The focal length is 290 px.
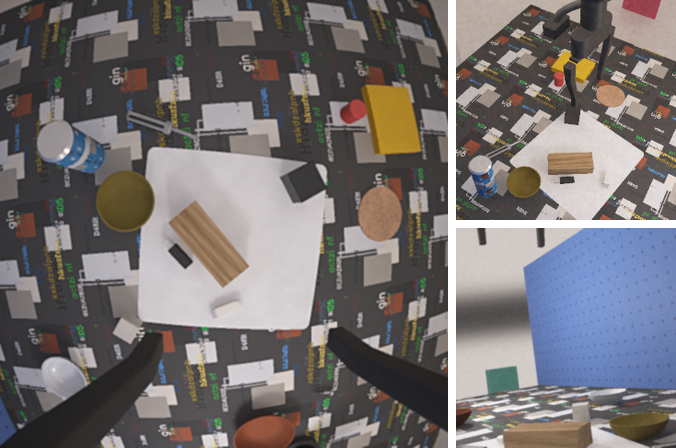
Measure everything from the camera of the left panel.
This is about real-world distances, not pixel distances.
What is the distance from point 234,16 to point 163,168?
0.305 metres

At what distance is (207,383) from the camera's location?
466mm

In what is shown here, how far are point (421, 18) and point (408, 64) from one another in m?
0.175

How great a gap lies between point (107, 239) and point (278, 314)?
0.305 meters

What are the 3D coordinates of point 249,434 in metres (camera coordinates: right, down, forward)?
(0.052, 0.419, 0.477)

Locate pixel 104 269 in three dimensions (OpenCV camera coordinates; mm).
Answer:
(-193, 73, 441)

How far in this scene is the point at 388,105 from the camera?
44.0 centimetres

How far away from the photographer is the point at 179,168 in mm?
440

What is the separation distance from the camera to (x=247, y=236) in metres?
0.454

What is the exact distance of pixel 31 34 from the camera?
15.76 inches

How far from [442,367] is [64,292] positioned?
2.769 feet

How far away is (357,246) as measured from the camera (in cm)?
47.1

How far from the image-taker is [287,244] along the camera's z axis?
0.460 m

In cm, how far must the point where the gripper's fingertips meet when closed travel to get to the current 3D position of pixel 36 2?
70.5

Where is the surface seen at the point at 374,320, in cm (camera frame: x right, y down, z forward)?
(28.6, 18.3, 48.4)

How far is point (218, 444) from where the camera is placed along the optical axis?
477 millimetres

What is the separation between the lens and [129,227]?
16.59 inches

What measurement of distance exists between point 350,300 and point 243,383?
24.3 centimetres

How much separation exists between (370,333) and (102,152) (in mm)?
570
